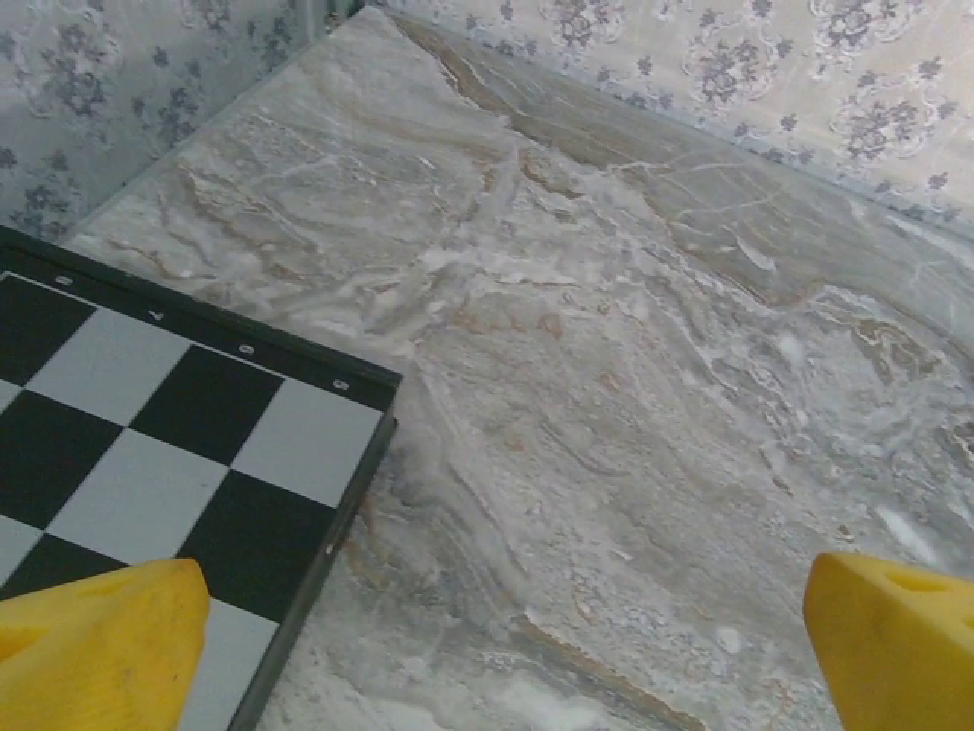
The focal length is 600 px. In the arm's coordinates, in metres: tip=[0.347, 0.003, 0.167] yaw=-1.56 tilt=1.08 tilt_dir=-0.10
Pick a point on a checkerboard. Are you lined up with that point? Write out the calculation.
Checkerboard: pixel (174, 427)
Spot straight below the gripper: (418, 702)
Gap right in the image ≈ -0.097 m
Gap up in the image ≈ 0.078 m
Image right, in the arm's axes = (cos(yaw), sin(yaw)) = (cos(-1.56), sin(-1.56)) = (0.011, -1.000)
Image up, in the arm's axes = (-sin(yaw), cos(yaw)) = (1.000, 0.011)
Move = gap right * image right + gap up * image up = -0.097 * (0.011, -1.000) + 0.078 * (1.000, 0.011) = (0.077, 0.098) m
New position = tip + move = (0.347, 0.003) + (0.077, 0.098) = (0.424, 0.101) m
Distance to move = sqrt(0.077^2 + 0.098^2) = 0.125 m
Lined up (within 0.02 m)? 0.125 >= 0.02, so no
